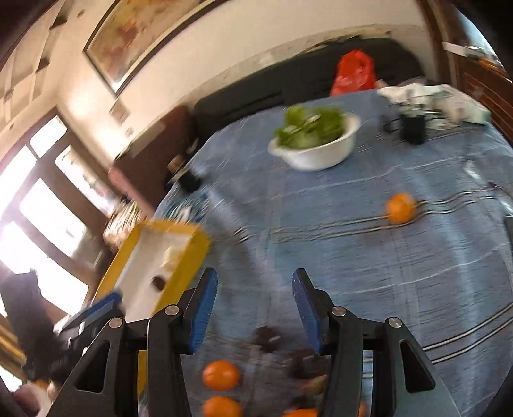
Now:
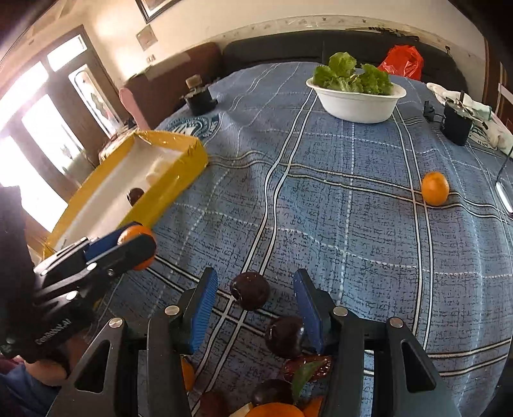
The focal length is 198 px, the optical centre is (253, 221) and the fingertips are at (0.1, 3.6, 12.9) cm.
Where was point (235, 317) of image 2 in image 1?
[258, 361]
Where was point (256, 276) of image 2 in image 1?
[268, 327]
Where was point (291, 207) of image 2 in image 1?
[284, 269]
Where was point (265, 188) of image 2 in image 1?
[262, 258]
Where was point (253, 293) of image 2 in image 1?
[269, 340]
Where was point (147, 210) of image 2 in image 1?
[171, 294]
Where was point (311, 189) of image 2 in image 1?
[298, 248]
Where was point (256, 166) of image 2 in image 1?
[251, 239]
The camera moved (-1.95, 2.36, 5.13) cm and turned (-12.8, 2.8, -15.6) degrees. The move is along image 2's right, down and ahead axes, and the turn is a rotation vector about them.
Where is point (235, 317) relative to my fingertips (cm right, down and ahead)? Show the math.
In image 1: (258, 361)
Lens distortion: too large to triangulate
Estimated depth ~ 14.0 cm
Right of the camera ~ -1.4 cm
Down from the camera ~ 7.5 cm
From the fingertips = (right, down, depth) - fingertips = (-1.4, 7.5, 14.0) - (0.1, 3.6, 12.9) = (-1.5, 3.9, 1.1) cm
If I closed now, would that point be between the fingertips? no
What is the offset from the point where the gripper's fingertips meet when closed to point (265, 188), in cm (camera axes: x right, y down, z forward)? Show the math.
In image 1: (262, 258)
Lens distortion: small
Without the rotation = (262, 258) rotated by (12.8, -2.8, 15.6) degrees = (248, 214)
Disparity in y = 214 - 188 = 26 px
Pixels from centre = 214 - 221 = -7 px
Depth = (focal length * move down - pixels from centre * move ahead) / disparity = (198 * 2.36 - (-7) * 5.13) / 26 = (467.28 - (-35.91)) / 26 = 503.19 / 26 = 19.4 cm
Right of the camera = (x - centre x) * depth / focal length = (265 - 253) * 19.4 / 198 = 1.2 cm
Down from the camera = (y - centre y) * depth / focal length = (188 - 221) * 19.4 / 198 = -3.2 cm
From the fingertips = (right, down, depth) - fingertips = (1.2, -3.2, 19.4) - (0.1, 3.6, 12.9) = (1.1, -6.8, 6.5) cm
If I closed now, would that point be between the fingertips? no
